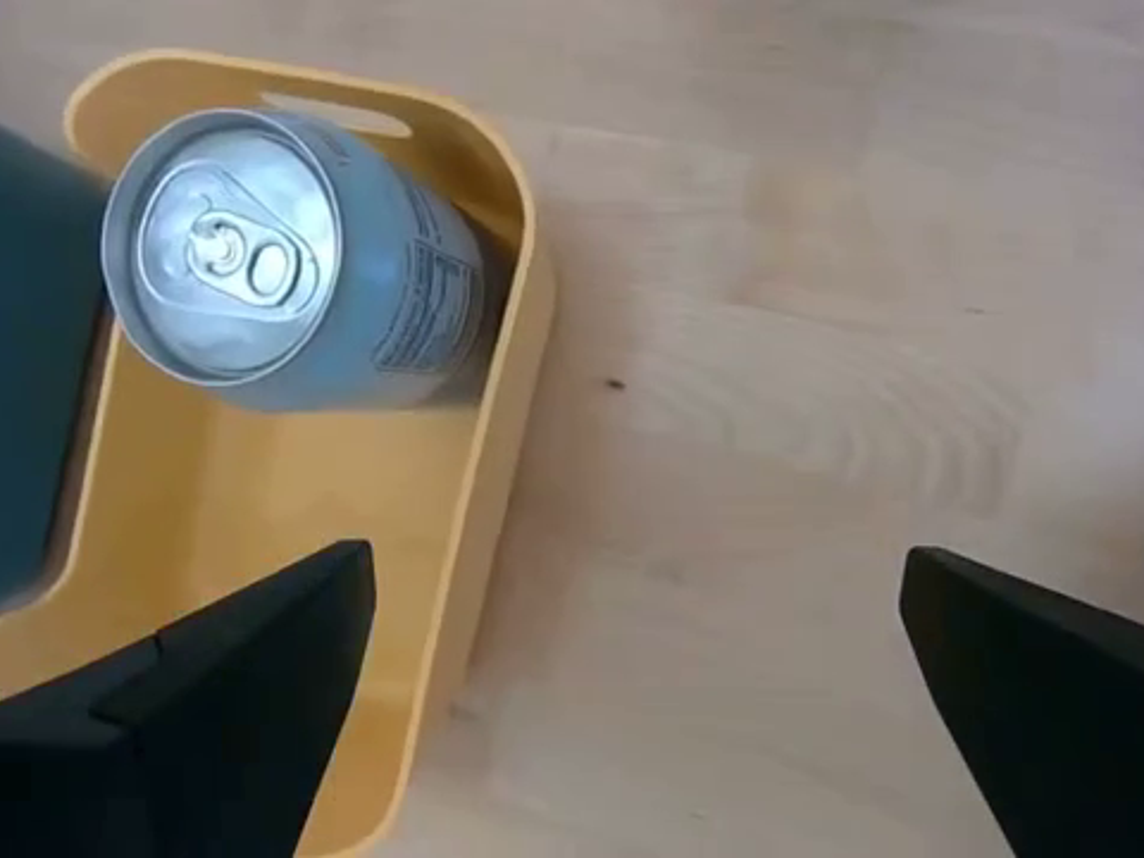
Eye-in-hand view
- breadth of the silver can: 5.8 cm
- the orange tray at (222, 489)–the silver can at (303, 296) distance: 16.8 cm
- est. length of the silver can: 8.4 cm
